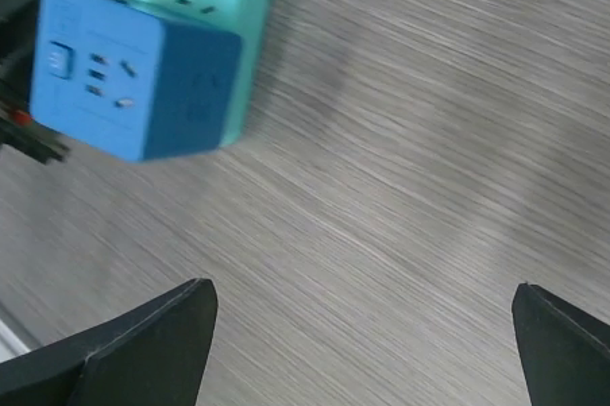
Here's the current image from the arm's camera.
Query: If the blue cube plug were nudged away from the picture's centre line, which way would it travel, left or right?
A) right
B) left
Result: B
Query: With sorted(objs, key=lambda o: -o.x), would the blue cube plug appear after or before a detection at the image's centre column?
A) after
B) before
Result: A
